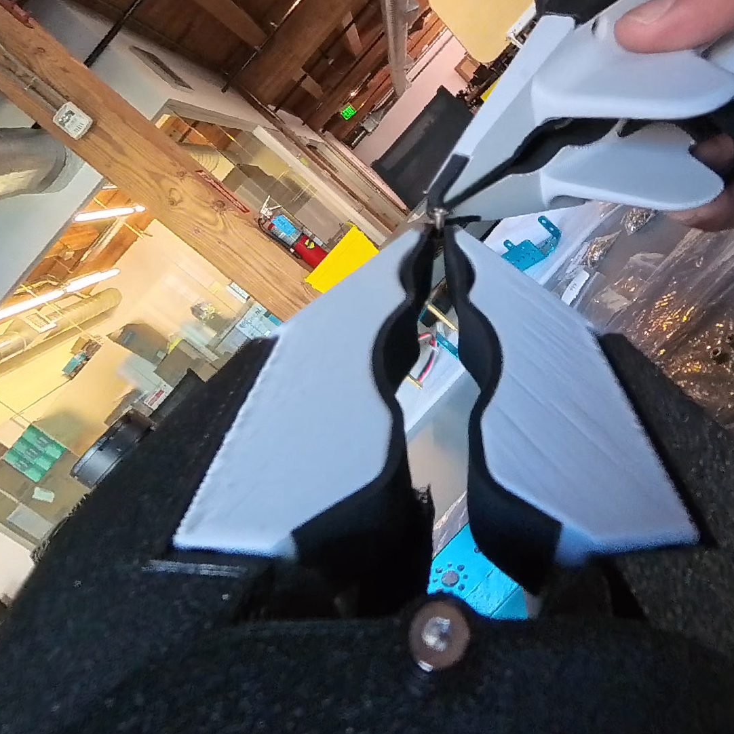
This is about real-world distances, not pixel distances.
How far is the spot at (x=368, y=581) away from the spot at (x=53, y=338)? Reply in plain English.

The distance of the spot at (x=368, y=581) from the spot at (x=53, y=338) is about 541 centimetres.

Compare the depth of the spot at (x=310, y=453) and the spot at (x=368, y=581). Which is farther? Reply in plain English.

Seen from the camera, of the spot at (x=310, y=453) and the spot at (x=368, y=581) the further one is the spot at (x=368, y=581).

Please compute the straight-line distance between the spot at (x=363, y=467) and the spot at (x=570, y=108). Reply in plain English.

The direct distance between the spot at (x=363, y=467) and the spot at (x=570, y=108) works out to 11 centimetres.

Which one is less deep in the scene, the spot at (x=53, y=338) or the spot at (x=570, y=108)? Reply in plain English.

Out of the spot at (x=53, y=338) and the spot at (x=570, y=108), closest to the camera is the spot at (x=570, y=108).

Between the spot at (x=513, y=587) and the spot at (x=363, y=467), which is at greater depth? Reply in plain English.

In terms of distance to the camera, between the spot at (x=513, y=587) and the spot at (x=363, y=467) the larger belongs to the spot at (x=513, y=587).

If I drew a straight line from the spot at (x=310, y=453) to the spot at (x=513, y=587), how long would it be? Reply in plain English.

Taking depth into account, the spot at (x=310, y=453) and the spot at (x=513, y=587) are 20 centimetres apart.

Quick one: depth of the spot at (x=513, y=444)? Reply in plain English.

The camera sees the spot at (x=513, y=444) at a depth of 8 centimetres.

